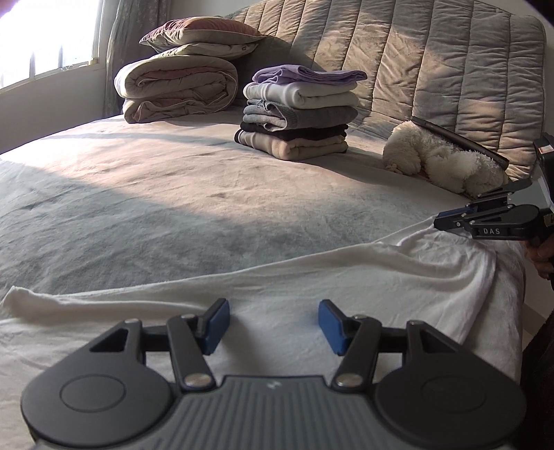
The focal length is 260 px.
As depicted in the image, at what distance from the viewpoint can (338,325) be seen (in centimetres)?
10.7

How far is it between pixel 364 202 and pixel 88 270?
0.331 meters

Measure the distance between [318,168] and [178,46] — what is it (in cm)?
112.2

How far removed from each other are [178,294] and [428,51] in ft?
2.945

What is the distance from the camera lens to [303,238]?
0.792 ft

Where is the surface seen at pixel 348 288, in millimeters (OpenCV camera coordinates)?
(57, 34, 187)

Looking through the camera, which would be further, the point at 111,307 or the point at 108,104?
the point at 108,104

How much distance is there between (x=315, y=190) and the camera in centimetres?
34.9

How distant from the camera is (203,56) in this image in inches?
33.60

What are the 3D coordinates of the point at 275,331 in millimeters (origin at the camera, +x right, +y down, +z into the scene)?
(1, 53, 152)

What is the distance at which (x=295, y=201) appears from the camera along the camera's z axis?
306 millimetres

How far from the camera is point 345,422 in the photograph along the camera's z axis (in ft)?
0.149

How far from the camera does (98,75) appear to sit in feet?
5.083

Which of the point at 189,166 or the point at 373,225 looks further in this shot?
the point at 189,166

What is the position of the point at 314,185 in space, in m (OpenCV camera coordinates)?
(0.060, -0.085, 0.369)

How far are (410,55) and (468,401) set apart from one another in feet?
2.947

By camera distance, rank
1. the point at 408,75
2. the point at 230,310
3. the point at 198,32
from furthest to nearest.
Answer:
the point at 198,32 → the point at 408,75 → the point at 230,310

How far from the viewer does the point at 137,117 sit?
2.717ft

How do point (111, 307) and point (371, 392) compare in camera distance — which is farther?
point (111, 307)

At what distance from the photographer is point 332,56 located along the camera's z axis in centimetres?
74.9

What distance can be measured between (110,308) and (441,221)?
34.6 centimetres

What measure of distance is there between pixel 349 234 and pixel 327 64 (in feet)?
2.728

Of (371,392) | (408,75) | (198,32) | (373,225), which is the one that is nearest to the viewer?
(371,392)
